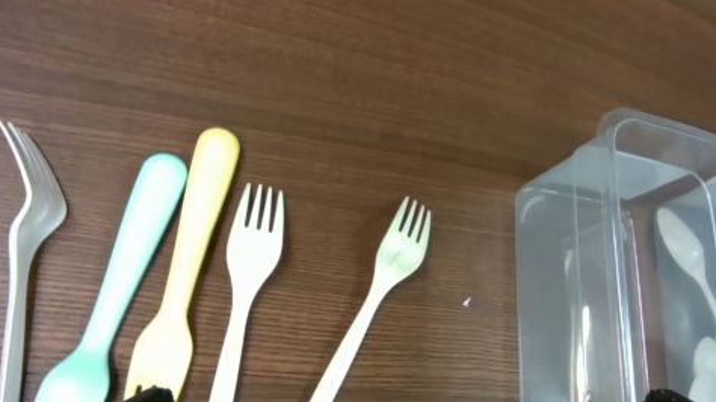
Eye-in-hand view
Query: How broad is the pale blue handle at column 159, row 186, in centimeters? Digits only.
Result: 1.7
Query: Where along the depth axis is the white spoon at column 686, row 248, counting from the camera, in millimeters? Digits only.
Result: 365
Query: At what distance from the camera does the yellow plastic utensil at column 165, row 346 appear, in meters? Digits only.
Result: 0.233
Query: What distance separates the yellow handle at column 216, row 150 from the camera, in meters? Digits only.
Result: 0.262
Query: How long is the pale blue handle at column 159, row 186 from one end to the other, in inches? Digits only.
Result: 3.9
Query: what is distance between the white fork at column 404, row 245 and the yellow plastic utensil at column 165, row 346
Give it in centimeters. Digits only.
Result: 13.4
